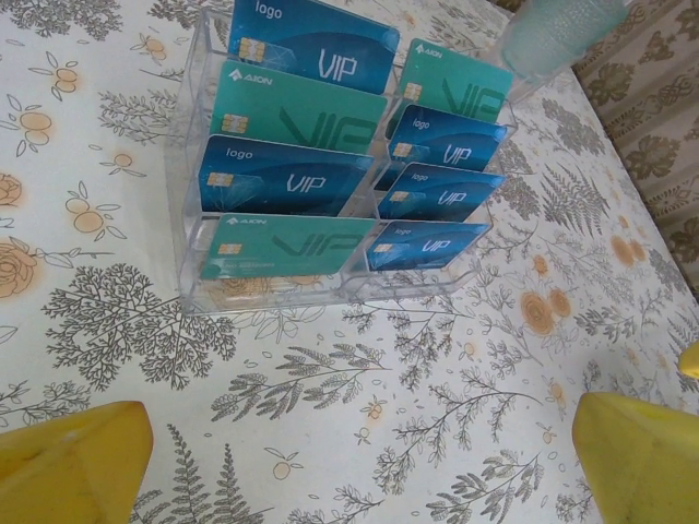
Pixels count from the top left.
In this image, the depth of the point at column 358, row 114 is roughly 21.6 centimetres.
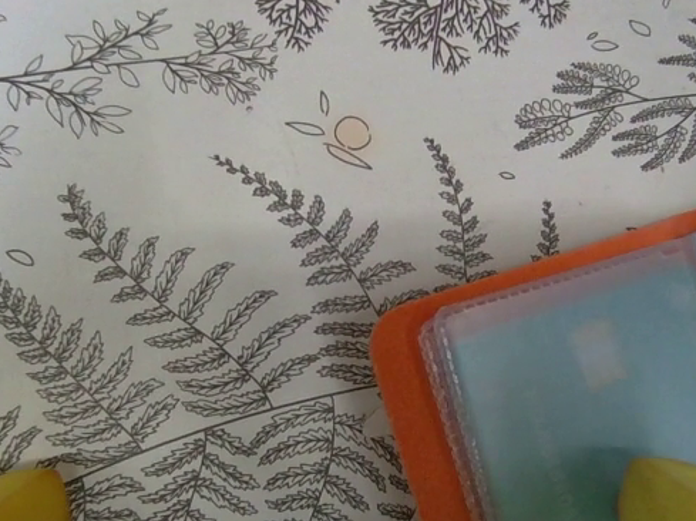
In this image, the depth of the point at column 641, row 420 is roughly 10.3 centimetres.
